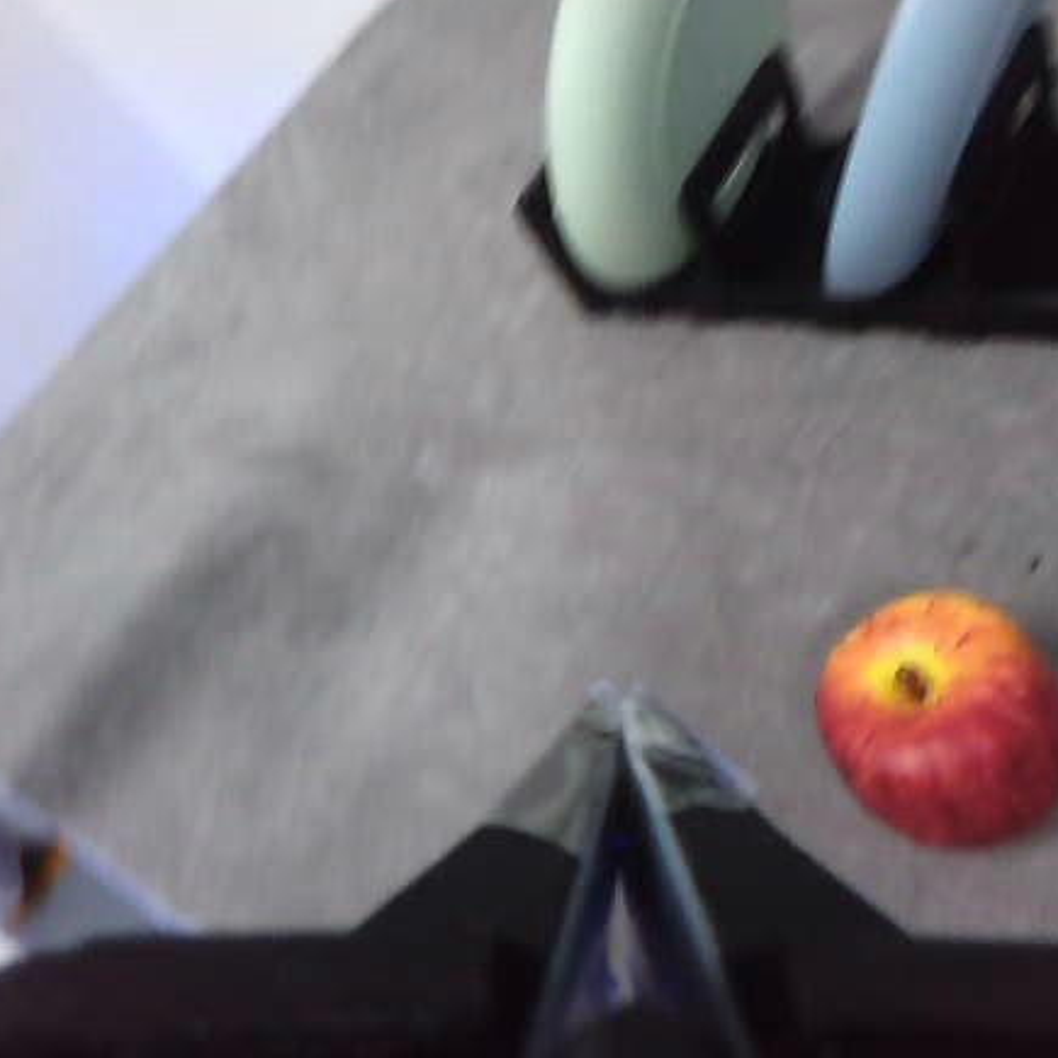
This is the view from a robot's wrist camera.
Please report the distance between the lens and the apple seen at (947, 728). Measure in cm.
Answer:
Roughly 30.1 cm
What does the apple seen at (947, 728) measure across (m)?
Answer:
Roughly 0.065 m
